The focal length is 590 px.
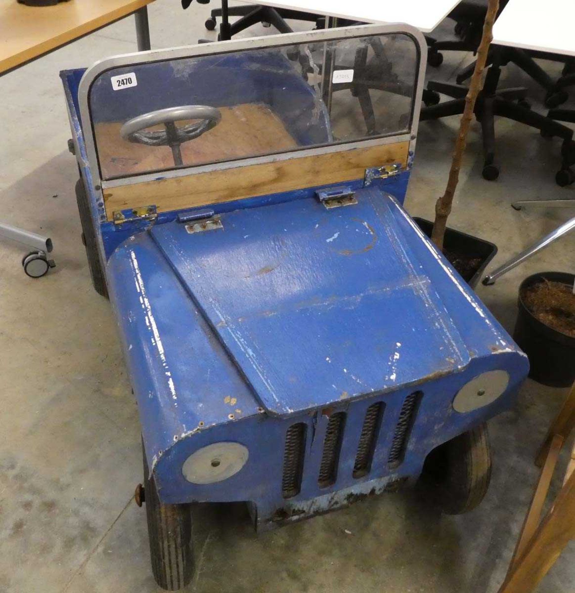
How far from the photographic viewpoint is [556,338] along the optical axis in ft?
6.91

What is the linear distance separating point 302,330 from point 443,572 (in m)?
0.89

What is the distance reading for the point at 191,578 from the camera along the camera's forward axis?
5.48ft

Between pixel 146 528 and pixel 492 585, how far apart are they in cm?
104

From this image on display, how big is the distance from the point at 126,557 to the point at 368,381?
0.96m

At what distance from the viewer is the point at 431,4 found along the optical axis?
2.67 meters

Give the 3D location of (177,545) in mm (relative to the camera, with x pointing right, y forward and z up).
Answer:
(-286, 1548, -649)

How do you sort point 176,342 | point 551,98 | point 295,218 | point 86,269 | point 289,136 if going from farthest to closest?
1. point 551,98
2. point 86,269
3. point 289,136
4. point 295,218
5. point 176,342

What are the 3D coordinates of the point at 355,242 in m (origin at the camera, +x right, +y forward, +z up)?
(0.20, 1.72, 0.16)

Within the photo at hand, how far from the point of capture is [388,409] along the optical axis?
146 cm

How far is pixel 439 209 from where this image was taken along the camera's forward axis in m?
2.11

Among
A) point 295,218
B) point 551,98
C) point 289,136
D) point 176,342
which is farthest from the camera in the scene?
point 551,98

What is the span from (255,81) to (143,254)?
87cm

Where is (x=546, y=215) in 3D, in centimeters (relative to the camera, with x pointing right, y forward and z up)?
(136, 312, 43)

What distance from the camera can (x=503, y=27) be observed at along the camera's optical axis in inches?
99.0

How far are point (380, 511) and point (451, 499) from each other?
0.24 meters

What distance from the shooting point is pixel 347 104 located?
195 cm

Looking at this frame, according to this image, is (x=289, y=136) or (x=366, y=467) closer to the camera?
(x=366, y=467)

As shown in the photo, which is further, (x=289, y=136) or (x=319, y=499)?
(x=289, y=136)

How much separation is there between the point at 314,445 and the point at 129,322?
0.57 metres

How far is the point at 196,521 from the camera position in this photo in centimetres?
183

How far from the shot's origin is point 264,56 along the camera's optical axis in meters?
1.92
